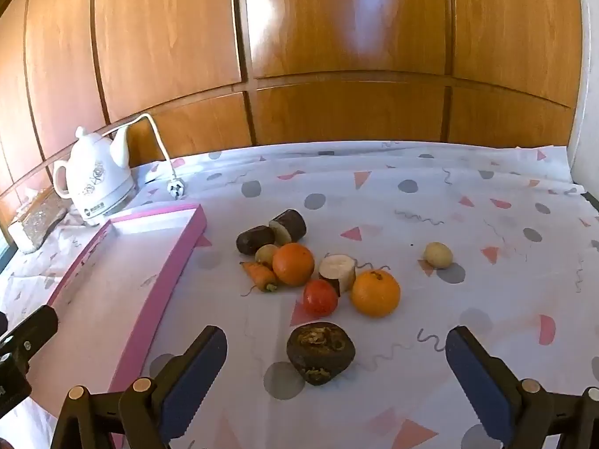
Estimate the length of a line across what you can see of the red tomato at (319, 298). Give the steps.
Physical size ≈ 2.8 cm
Edges: (302, 298), (338, 298)
Apparent size = 338 − 302 = 36 px
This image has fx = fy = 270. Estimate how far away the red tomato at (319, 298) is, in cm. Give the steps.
Depth = focal length × physical size ÷ apparent size = 270 × 2.8 ÷ 36 = 21.0 cm
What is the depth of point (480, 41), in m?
0.351
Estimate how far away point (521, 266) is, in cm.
25.2
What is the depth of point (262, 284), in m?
0.234
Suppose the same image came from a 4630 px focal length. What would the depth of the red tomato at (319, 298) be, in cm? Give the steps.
Depth = focal length × physical size ÷ apparent size = 4630 × 2.8 ÷ 36 = 360.1 cm
